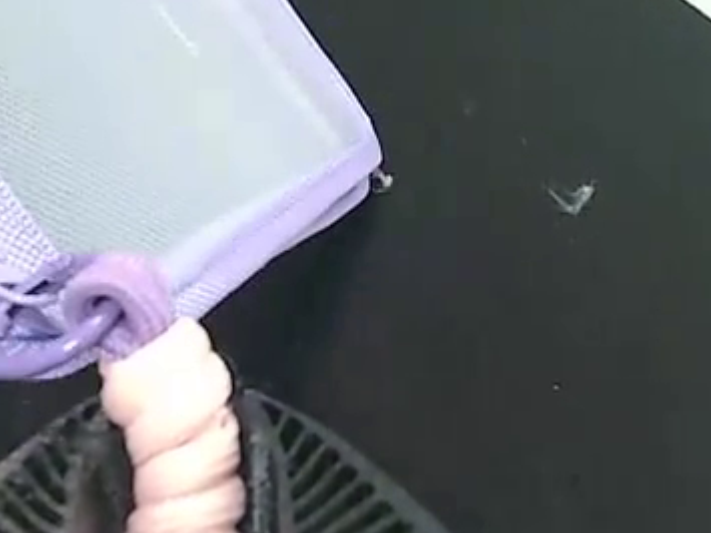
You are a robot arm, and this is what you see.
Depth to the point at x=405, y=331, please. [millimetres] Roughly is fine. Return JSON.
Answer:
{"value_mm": 299}
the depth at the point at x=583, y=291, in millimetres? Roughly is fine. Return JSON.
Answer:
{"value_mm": 344}
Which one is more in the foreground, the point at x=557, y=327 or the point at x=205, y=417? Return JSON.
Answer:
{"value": "point at x=205, y=417"}
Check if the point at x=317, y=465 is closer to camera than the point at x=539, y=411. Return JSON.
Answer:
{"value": true}
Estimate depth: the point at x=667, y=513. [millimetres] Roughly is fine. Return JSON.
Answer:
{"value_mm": 320}
